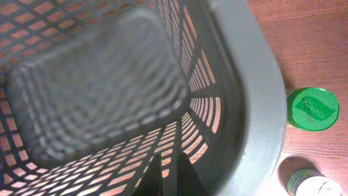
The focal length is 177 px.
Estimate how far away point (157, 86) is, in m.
0.342
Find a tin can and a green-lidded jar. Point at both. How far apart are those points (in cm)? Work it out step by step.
Tin can: pixel (310, 185), depth ~ 30.6 cm
Green-lidded jar: pixel (312, 109), depth ~ 25.7 cm
Offset across the image ~ 14.1 cm
Depth offset = 30.6 - 25.7 = 4.9 cm
Total distance = sqrt(offset across the image**2 + depth offset**2) = sqrt(14.1**2 + 4.9**2) = 14.9 cm
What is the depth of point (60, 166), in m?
0.362
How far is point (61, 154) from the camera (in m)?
0.366
